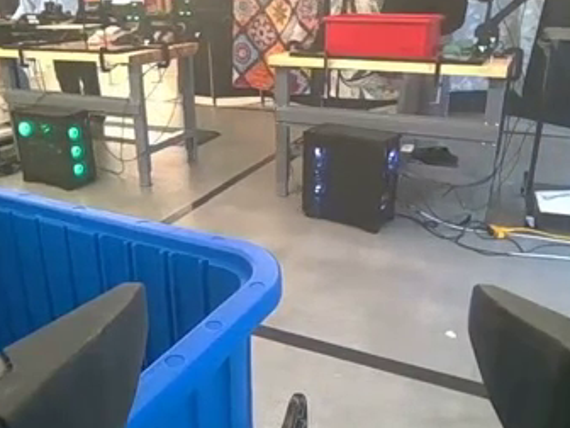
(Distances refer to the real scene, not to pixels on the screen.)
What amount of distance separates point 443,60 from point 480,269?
3.377 ft

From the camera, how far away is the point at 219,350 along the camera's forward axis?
25.8 cm

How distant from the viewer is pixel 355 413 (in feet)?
5.522

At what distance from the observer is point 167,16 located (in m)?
3.727

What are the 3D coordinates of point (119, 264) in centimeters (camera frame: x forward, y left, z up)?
(38.7, 11.9, -3.6)

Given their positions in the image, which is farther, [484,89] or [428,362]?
[484,89]

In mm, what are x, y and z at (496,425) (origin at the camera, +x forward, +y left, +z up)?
(1640, -629, -631)

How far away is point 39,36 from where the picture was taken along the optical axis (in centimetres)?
355.2

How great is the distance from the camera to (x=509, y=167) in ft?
11.345

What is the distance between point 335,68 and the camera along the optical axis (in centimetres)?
288.1

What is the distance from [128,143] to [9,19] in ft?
3.901

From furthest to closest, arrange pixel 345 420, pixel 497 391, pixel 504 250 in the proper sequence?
pixel 504 250 → pixel 345 420 → pixel 497 391

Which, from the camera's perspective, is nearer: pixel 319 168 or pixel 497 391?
pixel 497 391

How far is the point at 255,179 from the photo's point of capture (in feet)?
12.174

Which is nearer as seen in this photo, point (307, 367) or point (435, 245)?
point (307, 367)

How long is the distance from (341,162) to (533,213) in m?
1.032

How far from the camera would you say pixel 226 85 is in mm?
5991

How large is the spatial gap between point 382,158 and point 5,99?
257.0 cm

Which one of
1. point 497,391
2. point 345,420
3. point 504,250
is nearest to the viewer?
point 497,391

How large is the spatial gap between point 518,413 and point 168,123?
405.7cm

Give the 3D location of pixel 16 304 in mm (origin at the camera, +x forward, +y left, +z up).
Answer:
(460, 233, -79)

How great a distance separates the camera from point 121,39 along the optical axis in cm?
344.6

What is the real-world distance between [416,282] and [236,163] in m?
1.924
